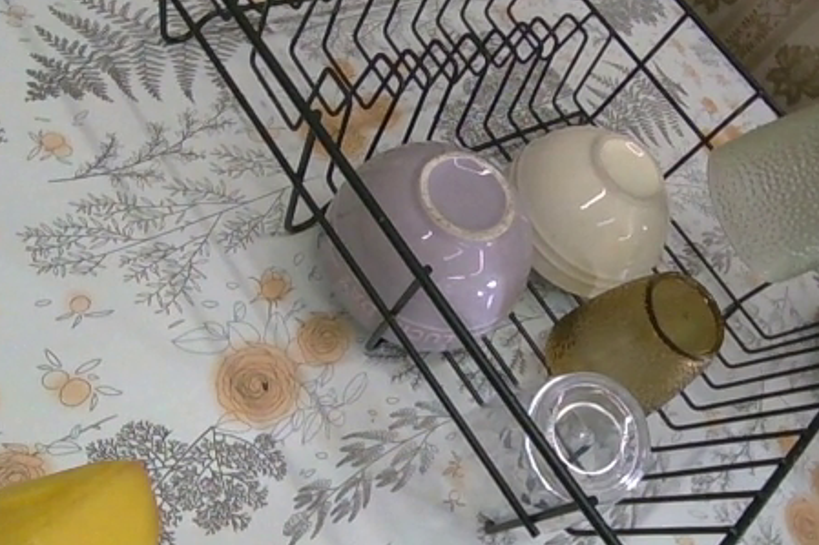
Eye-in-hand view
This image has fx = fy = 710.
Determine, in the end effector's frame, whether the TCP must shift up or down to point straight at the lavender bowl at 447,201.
Down.
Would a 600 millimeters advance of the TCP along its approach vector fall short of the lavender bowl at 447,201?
No.
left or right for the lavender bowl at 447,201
Left.
